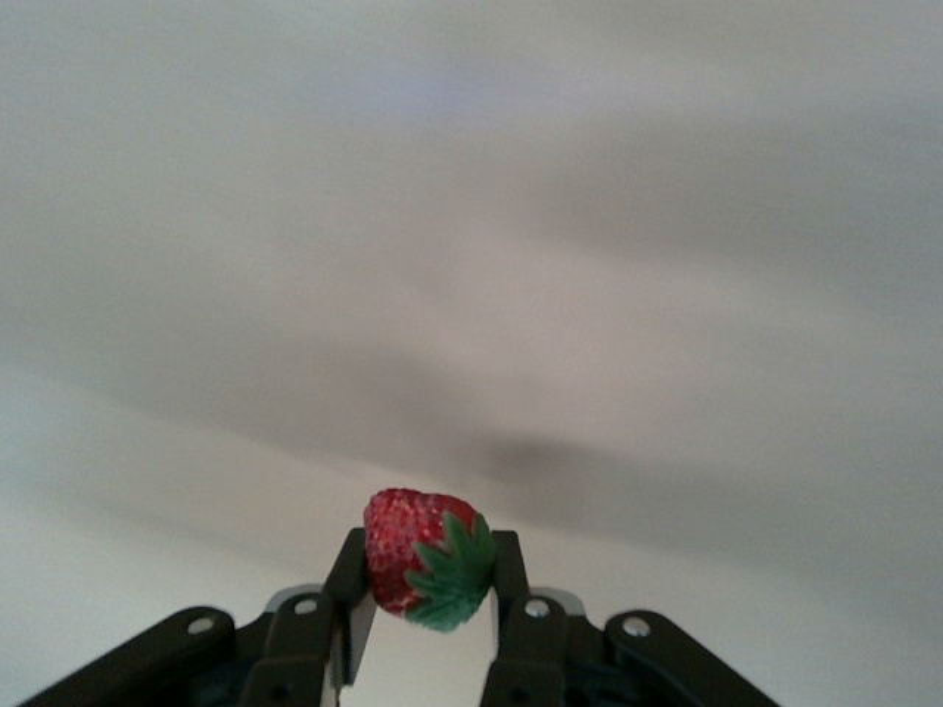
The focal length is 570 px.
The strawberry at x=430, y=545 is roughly 2.9 centimeters across.
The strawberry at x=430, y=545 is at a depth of 12.6 centimeters.
